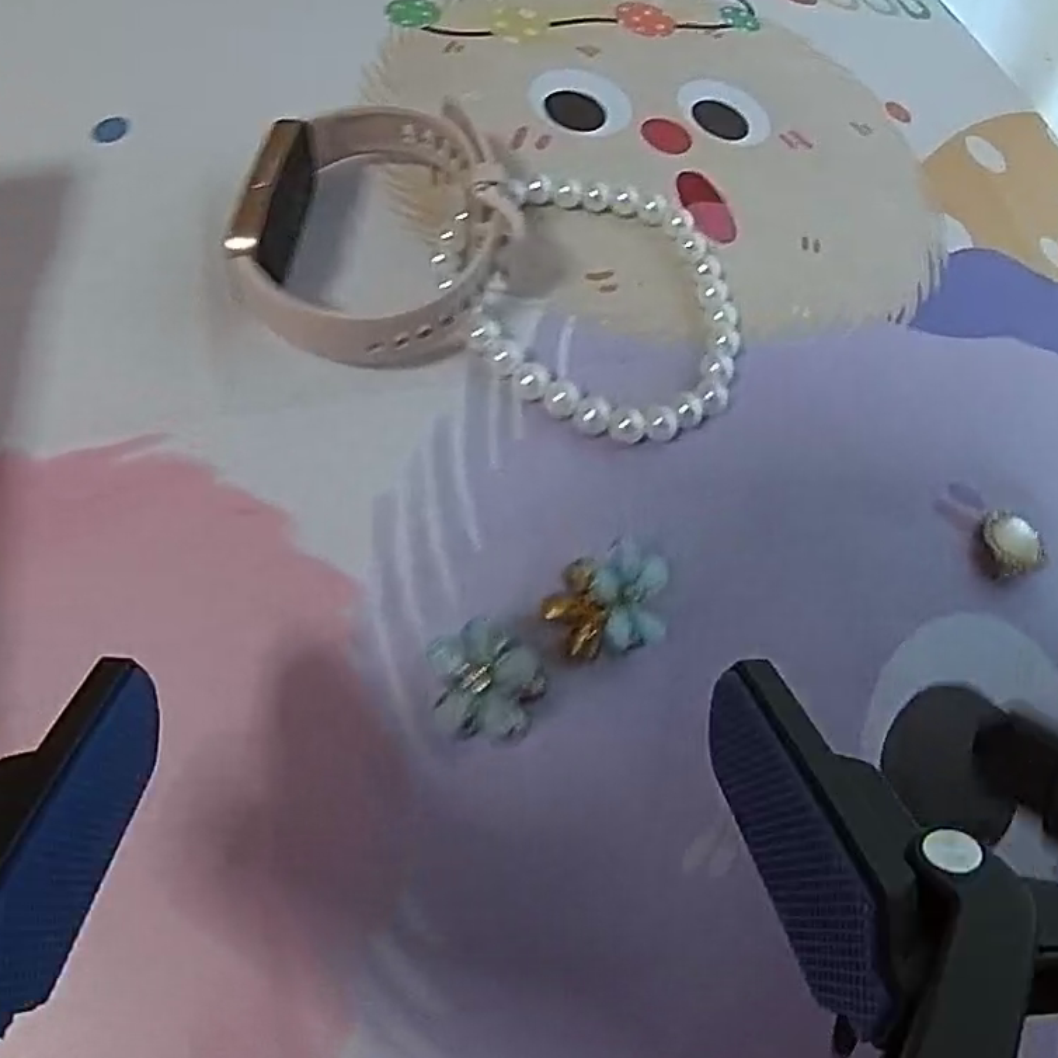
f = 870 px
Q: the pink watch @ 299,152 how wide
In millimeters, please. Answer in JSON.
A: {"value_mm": 55}
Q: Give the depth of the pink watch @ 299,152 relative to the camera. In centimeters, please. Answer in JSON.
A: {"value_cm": 18.4}
